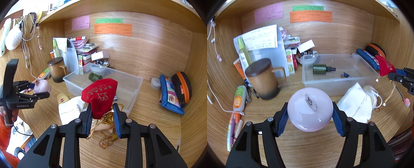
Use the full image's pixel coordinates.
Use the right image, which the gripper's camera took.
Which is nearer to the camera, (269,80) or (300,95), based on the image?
(300,95)

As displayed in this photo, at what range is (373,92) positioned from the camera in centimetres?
15.7

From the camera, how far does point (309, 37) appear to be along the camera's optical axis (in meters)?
0.351

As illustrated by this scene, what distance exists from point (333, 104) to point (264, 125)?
89 millimetres

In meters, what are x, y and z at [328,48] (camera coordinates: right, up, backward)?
(0.099, 0.199, -0.404)

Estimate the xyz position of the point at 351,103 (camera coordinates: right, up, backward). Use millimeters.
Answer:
(92, -43, -156)

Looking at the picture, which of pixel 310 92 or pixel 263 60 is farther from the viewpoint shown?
pixel 263 60

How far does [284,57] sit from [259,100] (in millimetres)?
184

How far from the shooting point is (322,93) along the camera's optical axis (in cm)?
10.0

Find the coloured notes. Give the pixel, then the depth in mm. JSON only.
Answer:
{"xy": [311, 16], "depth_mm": 276}

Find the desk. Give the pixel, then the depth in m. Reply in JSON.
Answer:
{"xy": [310, 148], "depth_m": 0.135}

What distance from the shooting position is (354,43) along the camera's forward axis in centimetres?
39.6

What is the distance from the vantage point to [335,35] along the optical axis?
358 millimetres

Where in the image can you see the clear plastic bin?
[336, 80]

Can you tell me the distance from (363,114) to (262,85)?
0.878 feet

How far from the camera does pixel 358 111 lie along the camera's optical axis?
0.145 m

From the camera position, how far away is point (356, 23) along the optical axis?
0.993 feet

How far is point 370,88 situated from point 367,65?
0.441ft

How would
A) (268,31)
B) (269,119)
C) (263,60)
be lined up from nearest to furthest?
(269,119), (268,31), (263,60)

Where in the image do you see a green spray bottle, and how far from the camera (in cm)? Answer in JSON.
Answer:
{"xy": [321, 69], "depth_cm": 30.1}

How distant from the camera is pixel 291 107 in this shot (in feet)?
0.287
